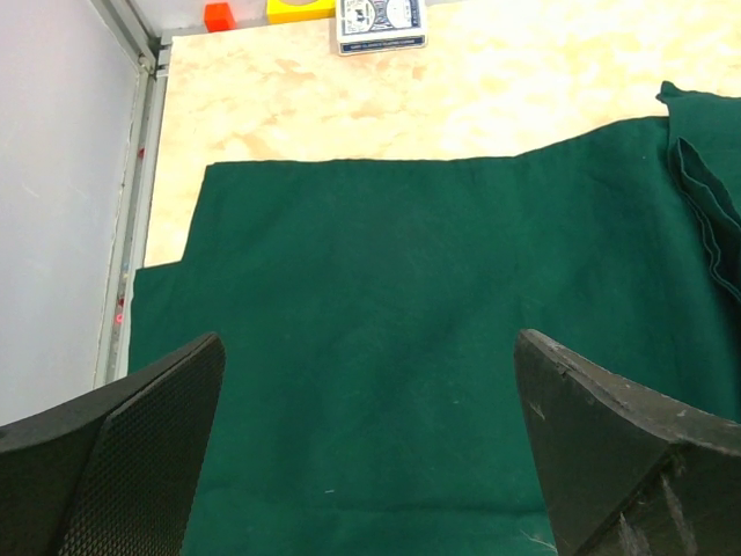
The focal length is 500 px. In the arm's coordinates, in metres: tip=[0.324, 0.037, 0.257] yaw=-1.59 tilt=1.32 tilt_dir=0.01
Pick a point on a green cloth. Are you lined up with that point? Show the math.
Green cloth: at (368, 271)
Going straight down, the gripper lands at: (402, 443)
Offset right in the image ~ -0.025 m
Offset up in the image ~ 0.135 m
Image right, in the arm's axes = (cos(yaw), sin(yaw)) = (cos(-1.59), sin(-1.59)) = (-0.019, -1.000)
Image up, in the arm's axes = (-sin(yaw), cos(yaw)) = (1.000, -0.019)
Move = offset right * image right + offset up * image up = -0.025 * (-0.019, -1.000) + 0.135 * (1.000, -0.019) = (0.135, 0.022) m
New position = tip + move = (0.324, 0.037) + (0.135, 0.022) = (0.459, 0.059) m
Length of the move = sqrt(0.135**2 + 0.022**2) = 0.137 m
Lined up (within 0.02 m)? 0.137 >= 0.02, so no
